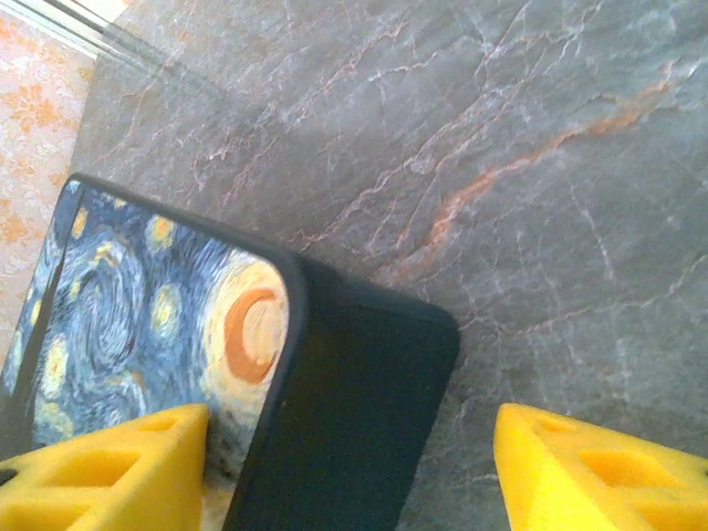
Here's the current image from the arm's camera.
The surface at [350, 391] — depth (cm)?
The z-distance from the camera to the surface at [350, 391] is 9.9 cm.
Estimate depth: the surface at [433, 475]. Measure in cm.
The camera sees the surface at [433, 475] at a depth of 13.7 cm.
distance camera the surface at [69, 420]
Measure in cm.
The camera is separated from the surface at [69, 420] by 14.0 cm.
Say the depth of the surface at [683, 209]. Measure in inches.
The camera is separated from the surface at [683, 209] by 4.4 in.
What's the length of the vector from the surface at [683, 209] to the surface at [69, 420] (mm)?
The vector from the surface at [683, 209] to the surface at [69, 420] has a length of 192 mm.
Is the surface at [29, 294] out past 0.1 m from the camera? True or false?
true
